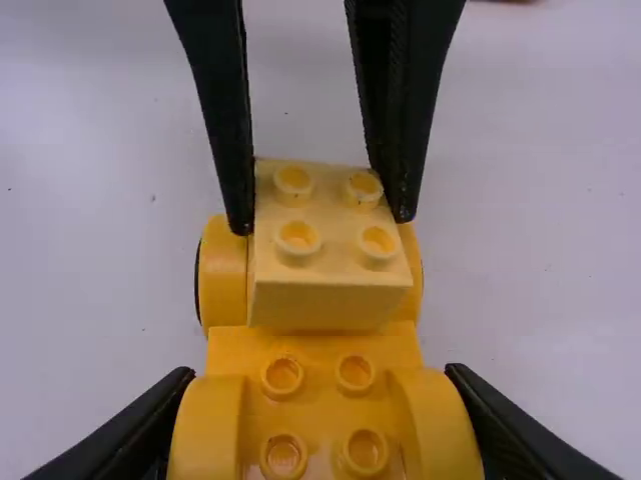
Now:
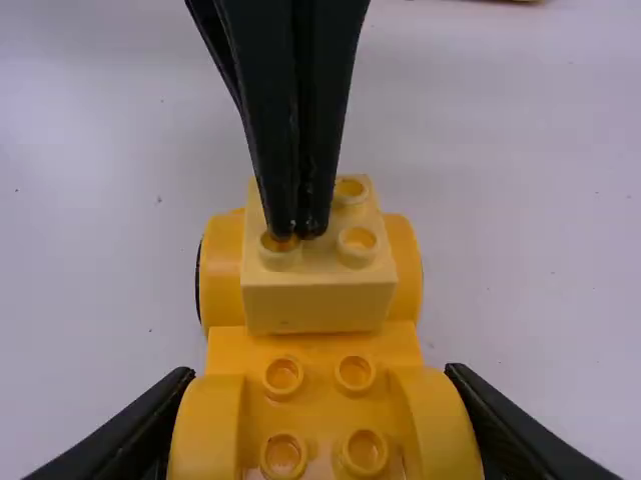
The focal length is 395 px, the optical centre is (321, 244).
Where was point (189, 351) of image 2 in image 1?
[188, 351]
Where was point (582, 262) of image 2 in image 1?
[582, 260]
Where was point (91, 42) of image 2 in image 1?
[88, 42]
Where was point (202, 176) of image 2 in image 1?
[200, 176]
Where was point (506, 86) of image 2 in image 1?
[504, 84]
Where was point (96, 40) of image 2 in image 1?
[93, 40]
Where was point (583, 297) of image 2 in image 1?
[583, 295]
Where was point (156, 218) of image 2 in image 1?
[153, 218]
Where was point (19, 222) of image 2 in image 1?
[15, 223]
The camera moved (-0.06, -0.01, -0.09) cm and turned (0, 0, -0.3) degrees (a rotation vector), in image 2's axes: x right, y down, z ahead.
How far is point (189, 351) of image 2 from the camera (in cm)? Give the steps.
Match in image 1: (188, 351)
Lens distortion: small
Without the rotation = (188, 351) rotated by (0, 0, 0.3) degrees = (187, 350)
Disparity in x = 187 - 189 = -2 px, too small to triangulate
Depth by eye ≈ 11.2 cm
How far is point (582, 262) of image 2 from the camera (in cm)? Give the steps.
Match in image 1: (582, 260)
Lens distortion: small
Without the rotation = (582, 260) rotated by (0, 0, 0.3) degrees = (582, 261)
Disparity in y = 261 - 262 = -1 px, too small to triangulate
Depth by eye ≈ 14.2 cm
